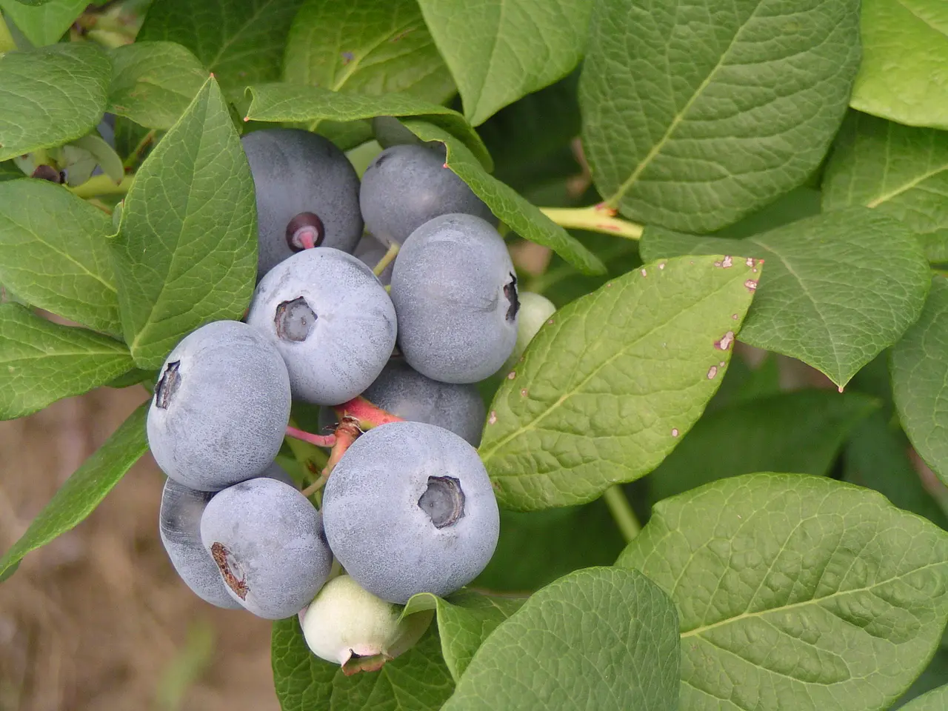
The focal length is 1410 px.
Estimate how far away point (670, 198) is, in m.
0.163
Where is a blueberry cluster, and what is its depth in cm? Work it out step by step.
Pixel: (334, 362)
Edges: (311, 646), (383, 124)
Size in the image = sqrt((383 - 311)**2 + (646 - 124)**2) = 527 px
Actual size ~ 4.9 cm
Depth = focal length * actual size / size in the image = 1410 * 4.9 / 527 = 13.1 cm
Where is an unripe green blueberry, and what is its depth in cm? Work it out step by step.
Pixel: (358, 626)
Edges: (301, 615), (420, 636)
Size in the image = sqrt((420 - 301)**2 + (636 - 615)**2) = 121 px
Actual size ~ 1.1 cm
Depth = focal length * actual size / size in the image = 1410 * 1.1 / 121 = 12.8 cm
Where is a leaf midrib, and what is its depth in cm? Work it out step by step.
Pixel: (585, 381)
Edges: (483, 461), (735, 258)
Size in the image = sqrt((735 - 483)**2 + (461 - 258)**2) = 324 px
Actual size ~ 3.4 cm
Depth = focal length * actual size / size in the image = 1410 * 3.4 / 324 = 14.8 cm
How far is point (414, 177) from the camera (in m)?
0.144
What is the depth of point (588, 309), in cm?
14.3
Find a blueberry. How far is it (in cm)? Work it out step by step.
Pixel: (409, 511)
Edges: (369, 429), (449, 592)
Size in the image = sqrt((449 - 369)**2 + (592 - 429)**2) = 182 px
Actual size ~ 1.6 cm
Depth = focal length * actual size / size in the image = 1410 * 1.6 / 182 = 12.4 cm
